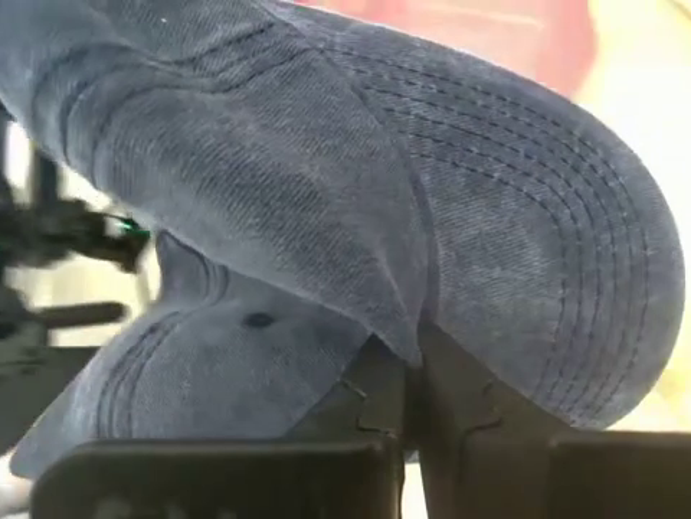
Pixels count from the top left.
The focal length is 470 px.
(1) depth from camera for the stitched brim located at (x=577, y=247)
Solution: 11 centimeters.
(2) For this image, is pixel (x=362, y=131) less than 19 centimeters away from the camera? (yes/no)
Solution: Yes.
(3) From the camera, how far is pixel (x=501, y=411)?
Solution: 6 centimeters.
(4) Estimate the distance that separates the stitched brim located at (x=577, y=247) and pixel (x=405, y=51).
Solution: 6 centimeters.
